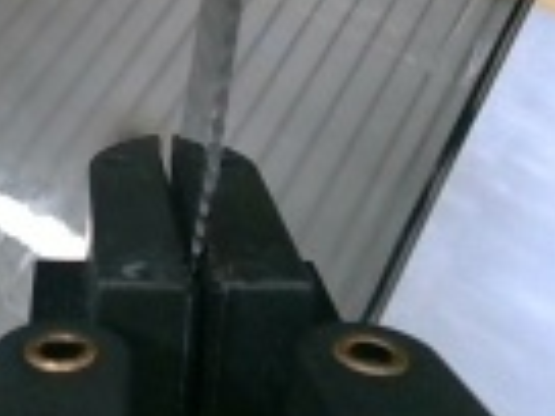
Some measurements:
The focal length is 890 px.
- Tell me the depth offset from point x=99, y=397 to point x=177, y=75.
- 0.210 meters.
- What distance separates point x=63, y=26 from the camera?
- 0.276 meters.
- the camera and point x=55, y=254 less than 0.3 meters apart?
- Yes.
- Estimate the true distance between point x=55, y=254 and point x=99, y=397.
- 0.187 meters.
- How far does point x=393, y=157 lie from the point of view of this shot?
- 0.277 meters.
- I'd like the distance from the camera to point x=104, y=401.
- 0.065 meters.
- How far is point x=238, y=360 from where the picture was taken?
- 0.081 meters.
- How far would I have to move to get from point x=63, y=26 to point x=104, y=401 in a straight line?
- 0.231 meters.
